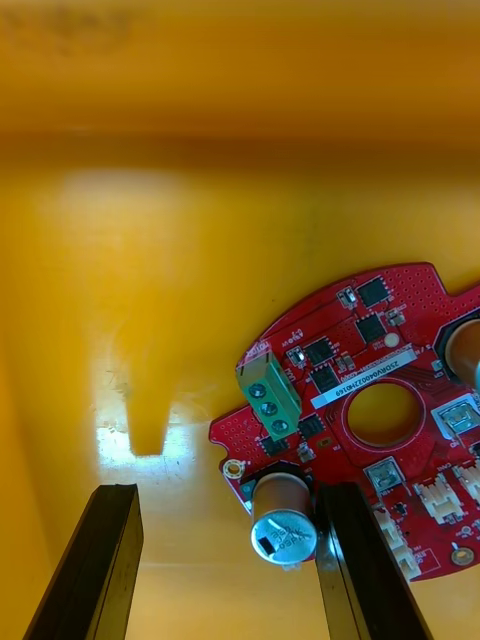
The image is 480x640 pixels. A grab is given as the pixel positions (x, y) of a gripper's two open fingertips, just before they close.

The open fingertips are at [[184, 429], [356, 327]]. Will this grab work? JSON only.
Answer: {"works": true}

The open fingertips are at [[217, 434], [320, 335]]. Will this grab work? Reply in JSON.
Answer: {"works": true}

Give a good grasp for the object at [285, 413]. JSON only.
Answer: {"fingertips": [[218, 419], [332, 361]]}

